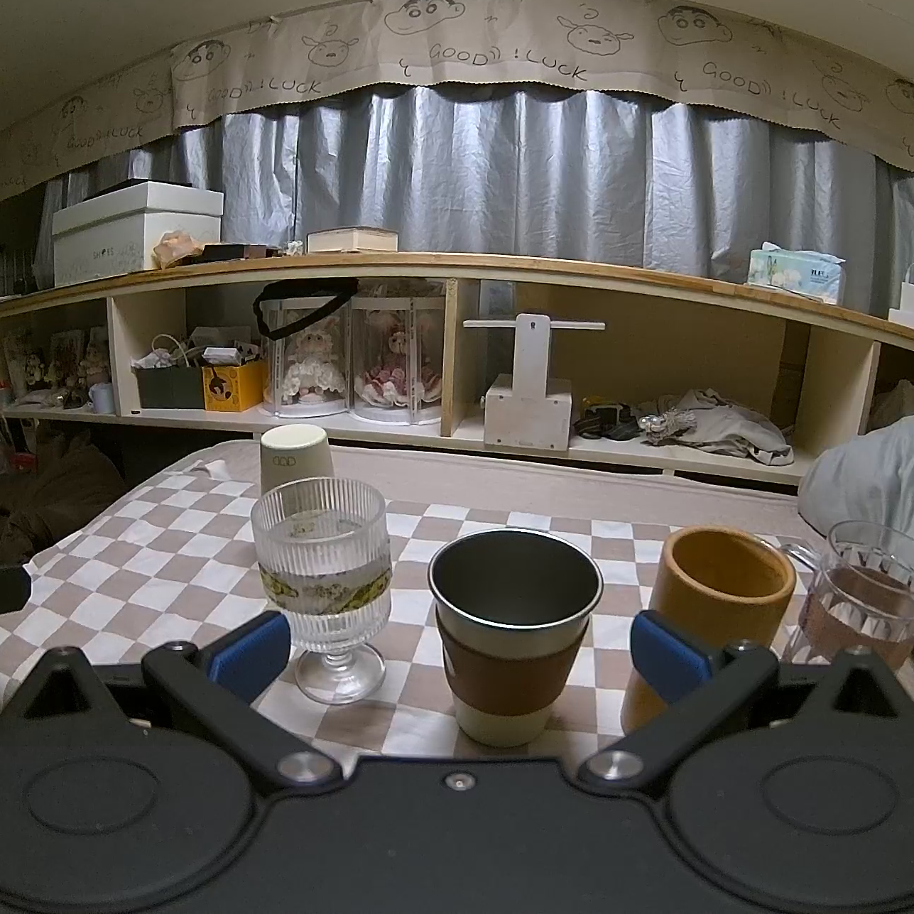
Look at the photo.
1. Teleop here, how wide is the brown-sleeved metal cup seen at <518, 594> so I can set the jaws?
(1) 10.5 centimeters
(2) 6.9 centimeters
2
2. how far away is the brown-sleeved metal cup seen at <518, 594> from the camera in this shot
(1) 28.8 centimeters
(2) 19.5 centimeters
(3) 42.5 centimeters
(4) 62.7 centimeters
1
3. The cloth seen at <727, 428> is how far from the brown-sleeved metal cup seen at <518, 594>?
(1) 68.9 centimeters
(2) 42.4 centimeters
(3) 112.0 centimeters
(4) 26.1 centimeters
1
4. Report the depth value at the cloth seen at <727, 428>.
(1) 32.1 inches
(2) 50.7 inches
1
